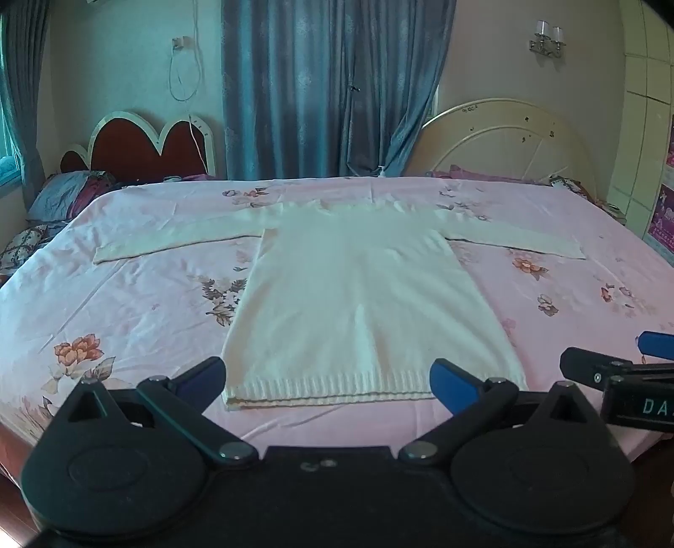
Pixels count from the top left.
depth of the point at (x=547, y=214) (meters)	0.785
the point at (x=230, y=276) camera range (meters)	0.511
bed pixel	(x=127, y=304)
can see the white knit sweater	yep
